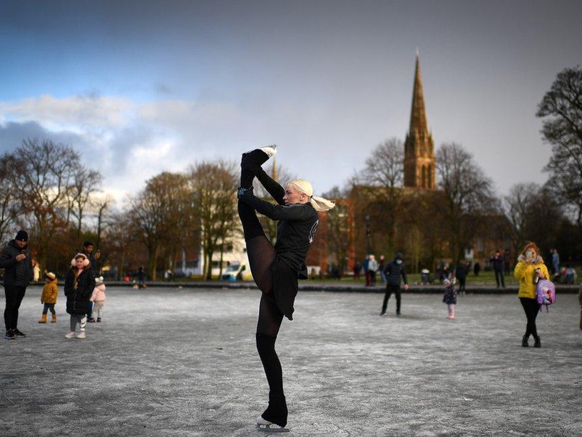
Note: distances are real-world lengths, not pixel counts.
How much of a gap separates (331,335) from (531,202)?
70.7 meters

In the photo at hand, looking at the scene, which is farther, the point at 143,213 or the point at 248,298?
the point at 143,213

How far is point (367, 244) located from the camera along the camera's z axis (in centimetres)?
5627

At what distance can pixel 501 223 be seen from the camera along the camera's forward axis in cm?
7884

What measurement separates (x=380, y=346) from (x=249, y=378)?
392 centimetres

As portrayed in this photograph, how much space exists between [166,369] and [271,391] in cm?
341

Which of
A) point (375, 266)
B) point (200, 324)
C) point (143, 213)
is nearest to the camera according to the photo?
point (200, 324)

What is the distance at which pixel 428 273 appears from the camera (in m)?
41.5

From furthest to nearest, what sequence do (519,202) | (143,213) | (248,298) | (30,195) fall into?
(519,202) → (143,213) → (30,195) → (248,298)

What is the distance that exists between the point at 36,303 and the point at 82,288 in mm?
13021

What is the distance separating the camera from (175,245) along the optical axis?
5626 centimetres

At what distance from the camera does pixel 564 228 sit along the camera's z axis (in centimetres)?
6940

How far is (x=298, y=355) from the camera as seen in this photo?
9.48m

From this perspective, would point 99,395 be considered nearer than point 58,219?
Yes

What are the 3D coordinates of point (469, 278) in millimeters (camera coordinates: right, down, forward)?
(13828, 4618, 45609)

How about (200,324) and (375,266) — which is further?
(375,266)

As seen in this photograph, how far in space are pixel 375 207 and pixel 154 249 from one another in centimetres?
2188

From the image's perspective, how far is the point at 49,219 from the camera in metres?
49.2

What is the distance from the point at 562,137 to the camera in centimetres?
3879

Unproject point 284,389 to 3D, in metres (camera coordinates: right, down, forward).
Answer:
(-0.07, 1.96, 6.79)

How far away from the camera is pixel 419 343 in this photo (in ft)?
36.4

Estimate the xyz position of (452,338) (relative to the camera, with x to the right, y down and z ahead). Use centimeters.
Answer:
(326, 241, 1185)

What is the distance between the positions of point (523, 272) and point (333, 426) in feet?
21.0
